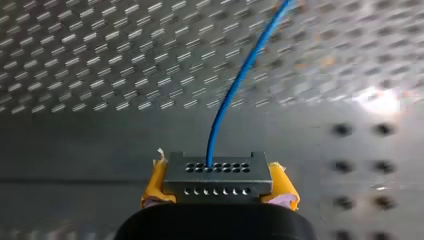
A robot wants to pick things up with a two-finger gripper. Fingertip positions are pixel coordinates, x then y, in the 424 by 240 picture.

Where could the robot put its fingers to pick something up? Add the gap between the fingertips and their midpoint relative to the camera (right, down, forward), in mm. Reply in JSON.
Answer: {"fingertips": [[239, 36], [278, 57]], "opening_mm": 27, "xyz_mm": [27, -49, 181]}

